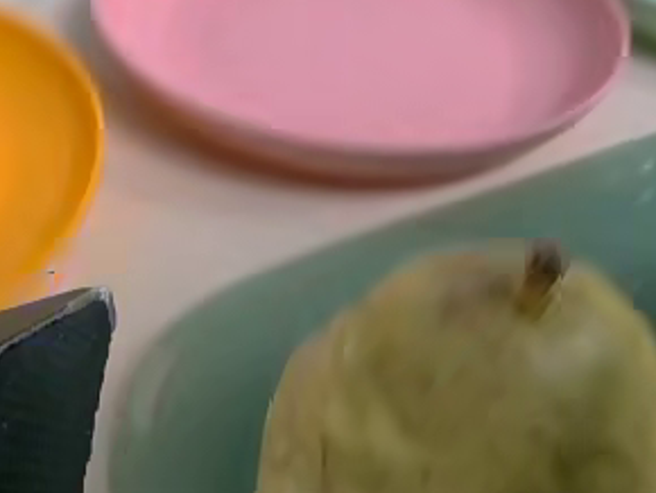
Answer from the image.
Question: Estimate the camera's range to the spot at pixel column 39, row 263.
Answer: about 0.220 m

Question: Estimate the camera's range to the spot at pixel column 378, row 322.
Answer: about 0.131 m

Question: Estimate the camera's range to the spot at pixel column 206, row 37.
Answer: about 0.321 m

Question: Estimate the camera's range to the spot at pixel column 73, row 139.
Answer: about 0.262 m

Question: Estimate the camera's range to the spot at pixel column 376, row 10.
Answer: about 0.349 m

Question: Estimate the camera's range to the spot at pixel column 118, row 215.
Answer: about 0.253 m

